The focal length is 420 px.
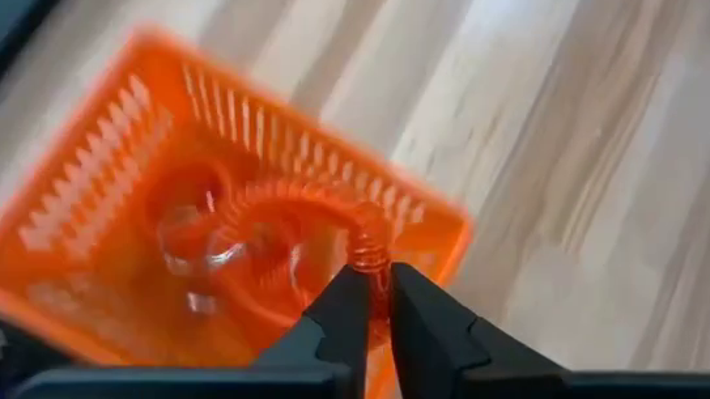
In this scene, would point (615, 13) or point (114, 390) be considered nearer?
point (114, 390)

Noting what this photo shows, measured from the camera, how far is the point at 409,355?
3.18 inches

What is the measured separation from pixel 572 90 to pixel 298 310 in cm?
20.5

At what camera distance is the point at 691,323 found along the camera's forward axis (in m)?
0.239

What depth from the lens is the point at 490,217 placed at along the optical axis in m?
0.234

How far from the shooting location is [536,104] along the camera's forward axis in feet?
0.824

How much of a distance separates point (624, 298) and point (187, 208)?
0.773 feet

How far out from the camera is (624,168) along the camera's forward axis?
0.826 feet

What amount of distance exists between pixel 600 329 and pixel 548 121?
4.71 inches

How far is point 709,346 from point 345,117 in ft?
0.791

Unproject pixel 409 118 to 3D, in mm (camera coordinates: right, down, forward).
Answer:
(30, -44, 235)

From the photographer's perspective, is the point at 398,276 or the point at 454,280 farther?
the point at 454,280

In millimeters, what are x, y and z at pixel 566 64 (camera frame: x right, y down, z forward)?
(128, -81, 259)

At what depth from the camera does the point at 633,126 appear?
0.257 m

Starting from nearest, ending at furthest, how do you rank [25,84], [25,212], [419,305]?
[419,305], [25,212], [25,84]

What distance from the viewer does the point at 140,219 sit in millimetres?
191

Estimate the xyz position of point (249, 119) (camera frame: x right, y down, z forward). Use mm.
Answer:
(-46, -34, 182)

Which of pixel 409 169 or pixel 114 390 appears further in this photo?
pixel 409 169

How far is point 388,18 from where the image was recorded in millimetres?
245

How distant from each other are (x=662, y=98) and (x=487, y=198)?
134mm

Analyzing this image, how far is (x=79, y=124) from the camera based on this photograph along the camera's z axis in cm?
15.5

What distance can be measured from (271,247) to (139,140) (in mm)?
77

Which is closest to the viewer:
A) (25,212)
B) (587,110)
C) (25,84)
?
(25,212)
